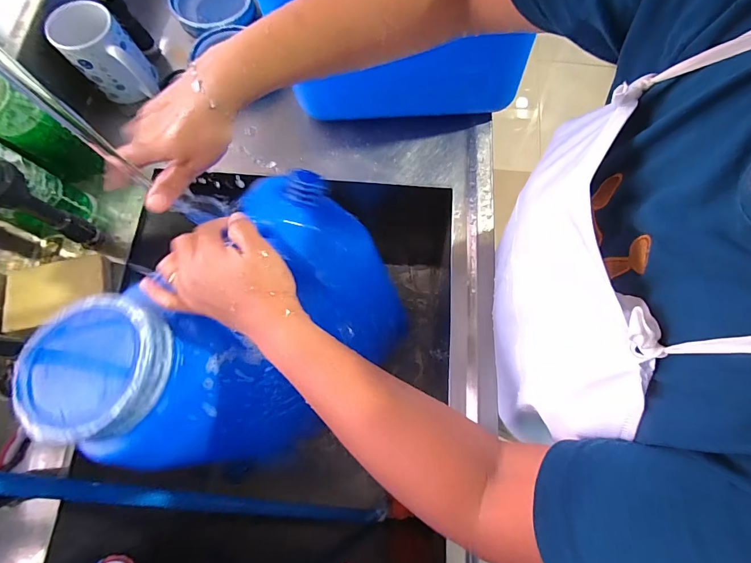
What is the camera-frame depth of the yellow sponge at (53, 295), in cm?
46.6
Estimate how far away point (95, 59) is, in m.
0.486
